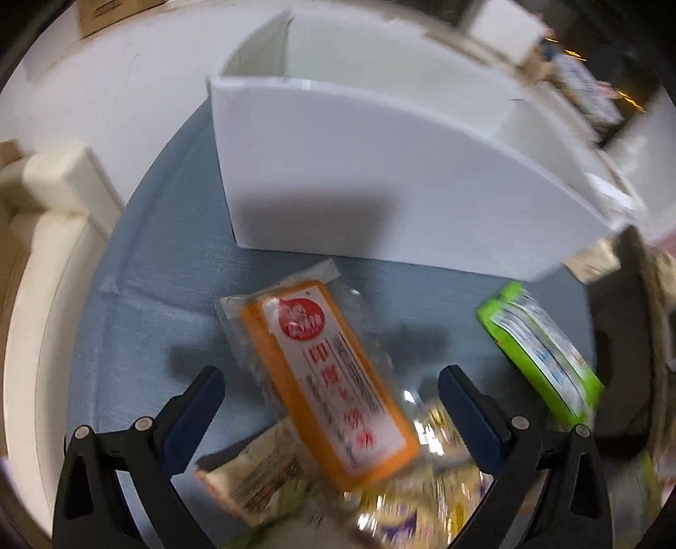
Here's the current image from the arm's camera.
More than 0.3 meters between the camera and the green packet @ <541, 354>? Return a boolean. False
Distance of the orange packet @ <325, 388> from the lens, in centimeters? Approx. 13.0 centimeters.
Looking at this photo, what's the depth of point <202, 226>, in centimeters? Approx. 16.7 centimeters.
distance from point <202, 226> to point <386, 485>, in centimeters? Approx. 21.1 centimeters.
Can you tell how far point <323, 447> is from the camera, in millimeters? Approx. 118 millimeters.
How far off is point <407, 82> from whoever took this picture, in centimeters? Approx. 20.8 centimeters.
